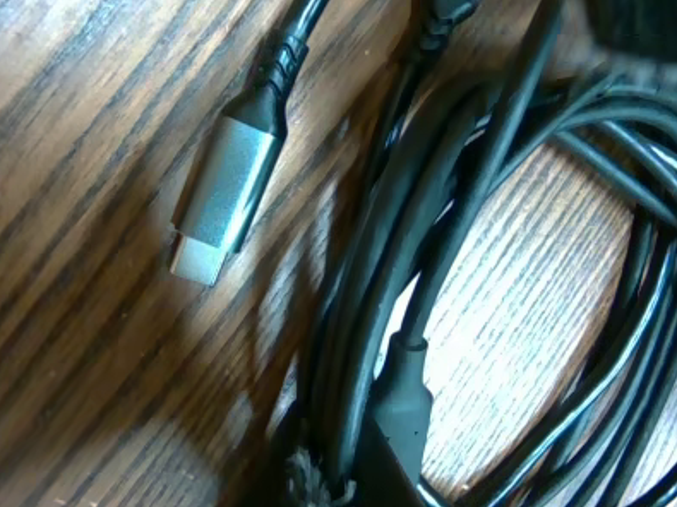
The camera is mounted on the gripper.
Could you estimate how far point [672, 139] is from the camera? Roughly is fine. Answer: 12 centimeters from the camera.
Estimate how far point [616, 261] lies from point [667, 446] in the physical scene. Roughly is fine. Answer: Close to 7 centimeters.
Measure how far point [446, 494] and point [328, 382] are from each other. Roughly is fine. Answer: roughly 6 centimeters
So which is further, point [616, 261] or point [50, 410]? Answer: That would be point [616, 261].
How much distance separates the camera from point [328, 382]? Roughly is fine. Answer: Maybe 9 centimeters.
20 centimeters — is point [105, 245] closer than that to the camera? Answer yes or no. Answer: Yes.
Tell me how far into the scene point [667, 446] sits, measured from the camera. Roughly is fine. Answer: 17 centimeters or so.
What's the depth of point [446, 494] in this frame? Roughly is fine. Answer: About 14 centimeters from the camera.
